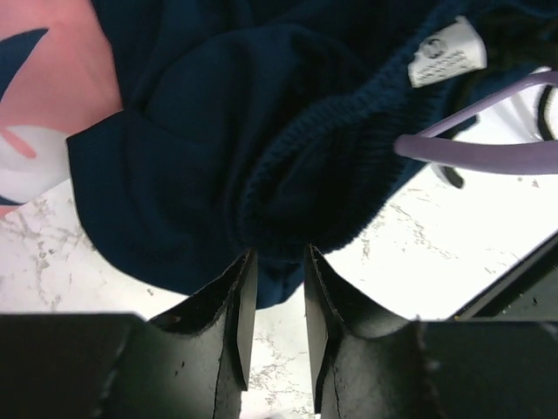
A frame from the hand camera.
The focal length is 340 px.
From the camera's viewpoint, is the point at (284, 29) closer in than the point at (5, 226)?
Yes
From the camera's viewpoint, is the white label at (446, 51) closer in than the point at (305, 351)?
Yes
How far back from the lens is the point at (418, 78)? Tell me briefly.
6.0 inches, roughly.
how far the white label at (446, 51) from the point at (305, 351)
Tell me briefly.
I get 8.3 inches.
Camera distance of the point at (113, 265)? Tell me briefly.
Somewhere near 6.6 inches.
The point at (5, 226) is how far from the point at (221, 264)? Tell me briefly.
Straight line: 5.0 inches.
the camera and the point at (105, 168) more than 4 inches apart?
Yes
